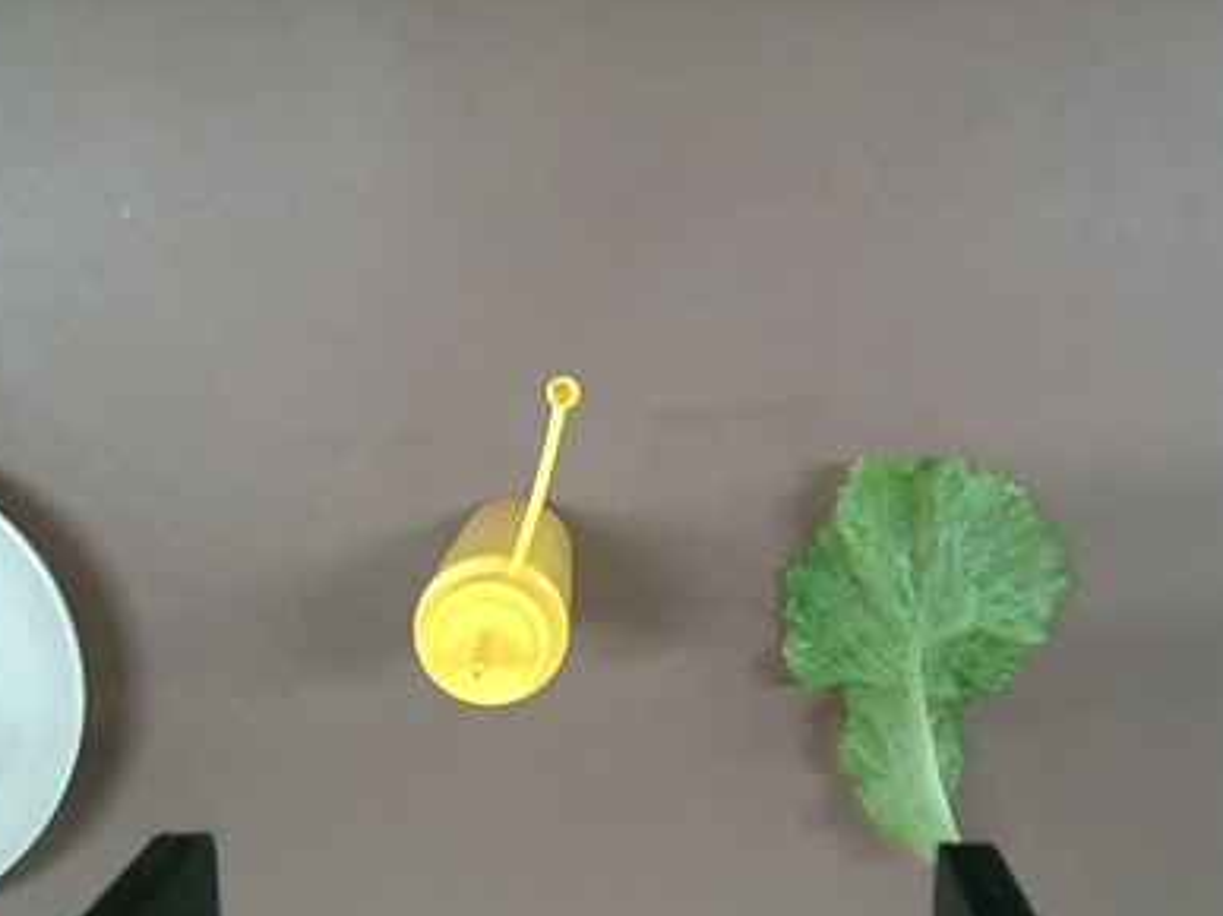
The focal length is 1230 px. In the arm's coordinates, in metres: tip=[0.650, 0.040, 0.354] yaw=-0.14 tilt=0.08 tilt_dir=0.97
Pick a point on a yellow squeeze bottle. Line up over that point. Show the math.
Yellow squeeze bottle: at (494, 601)
Going straight down, the gripper lands at: (607, 526)
Offset right in the image: about -0.033 m
Offset up in the image: about -0.003 m
Image right, in the arm's axes = (cos(yaw), sin(yaw)) = (cos(-0.14), sin(-0.14)) = (0.990, -0.140)
Image up, in the arm's axes = (-sin(yaw), cos(yaw)) = (0.140, 0.990)
Move = offset right * image right + offset up * image up = -0.033 * (0.990, -0.140) + (-0.003) * (0.140, 0.990) = (-0.033, 0.002) m
New position = tip + move = (0.650, 0.040) + (-0.033, 0.002) = (0.617, 0.042) m
Length of the move = sqrt((-0.033)^2 + 0.002^2) = 0.033 m
Already lined up (within 0.02 m)? 0.033 >= 0.02, so no
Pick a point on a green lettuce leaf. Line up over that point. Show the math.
Green lettuce leaf: at (930, 579)
Going straight down, the gripper lands at: (607, 526)
Offset right in the image: about 0.133 m
Offset up in the image: about -0.023 m
Image right, in the arm's axes = (cos(yaw), sin(yaw)) = (cos(-0.14), sin(-0.14)) = (0.990, -0.140)
Image up, in the arm's axes = (-sin(yaw), cos(yaw)) = (0.140, 0.990)
Move = offset right * image right + offset up * image up = 0.133 * (0.990, -0.140) + (-0.023) * (0.140, 0.990) = (0.128, -0.041) m
New position = tip + move = (0.650, 0.040) + (0.128, -0.041) = (0.778, -0.001) m
Length of the move = sqrt(0.128^2 + (-0.041)^2) = 0.134 m
Already lined up (within 0.02 m)? 0.134 >= 0.02, so no
